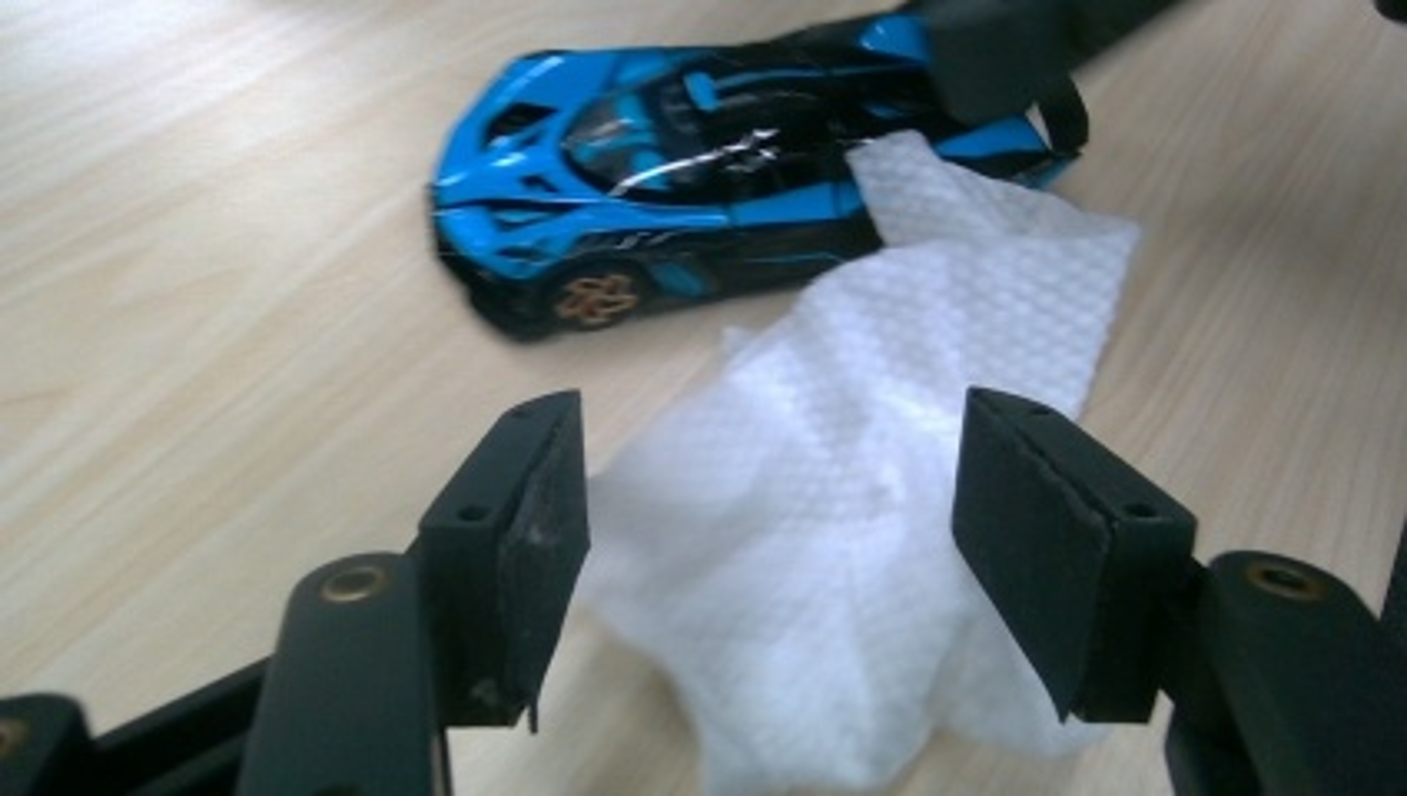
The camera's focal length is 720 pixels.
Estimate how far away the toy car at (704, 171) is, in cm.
16.1
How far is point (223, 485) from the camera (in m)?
0.141
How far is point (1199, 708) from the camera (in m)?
0.062
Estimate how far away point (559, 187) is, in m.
0.155
